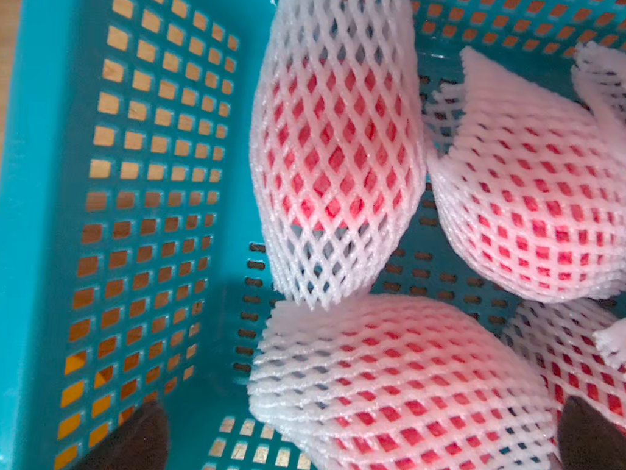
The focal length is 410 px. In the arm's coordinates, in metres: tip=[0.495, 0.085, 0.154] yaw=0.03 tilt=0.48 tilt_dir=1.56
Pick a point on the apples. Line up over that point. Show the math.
Apples: at (338, 161)
Going straight down, the gripper lands at: (364, 326)
Gap right in the image ≈ -0.010 m
Gap up in the image ≈ 0.060 m
Image right, in the arm's axes = (cos(yaw), sin(yaw)) = (cos(0.03), sin(0.03)) = (1.000, 0.030)
Image up, in the arm's axes = (-sin(yaw), cos(yaw)) = (-0.030, 1.000)
Move = gap right × image right + gap up × image up = -0.010 × (1.000, 0.030) + 0.060 × (-0.030, 1.000) = (-0.012, 0.060) m
Target = tip + move = (0.495, 0.085) + (-0.012, 0.060) = (0.483, 0.145) m
Distance to move = √((-0.012)² + 0.060²) = 0.061 m
Lined up to begin with (within 0.02 m)? 0.061 ≥ 0.02, so no
